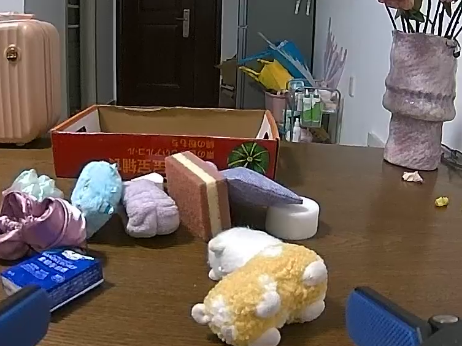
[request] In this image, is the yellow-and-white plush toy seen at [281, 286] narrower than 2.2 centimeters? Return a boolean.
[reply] False
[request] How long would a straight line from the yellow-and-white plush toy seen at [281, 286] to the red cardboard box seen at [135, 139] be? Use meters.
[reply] My estimate is 0.372 meters.
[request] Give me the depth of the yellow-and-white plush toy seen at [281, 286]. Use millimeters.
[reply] 322 millimeters from the camera.
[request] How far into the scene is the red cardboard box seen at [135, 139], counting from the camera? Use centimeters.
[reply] The red cardboard box seen at [135, 139] sits about 63.5 centimeters away.
